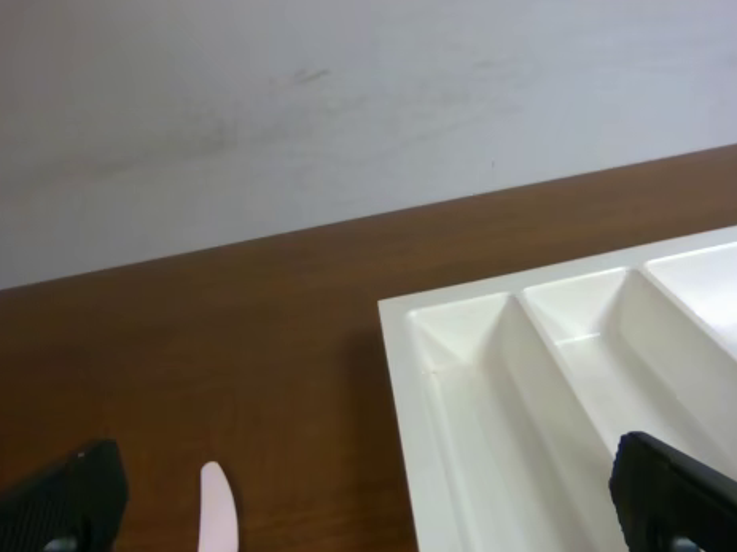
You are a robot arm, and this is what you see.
Along the viewing direction, how far away is the white plastic knife @ column 218, row 514? Tell me briefly.
It's roughly 293mm from the lens.

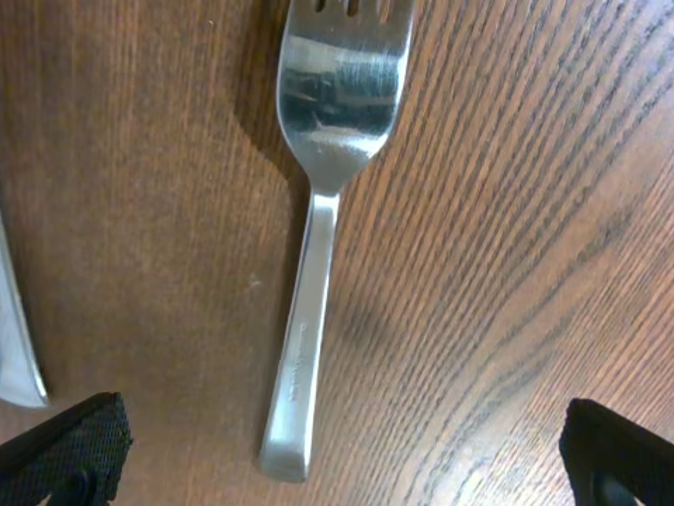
Along the viewing direction, how far away is the fork @ column 316, row 211? Tell me briefly.
It's roughly 124mm from the lens.

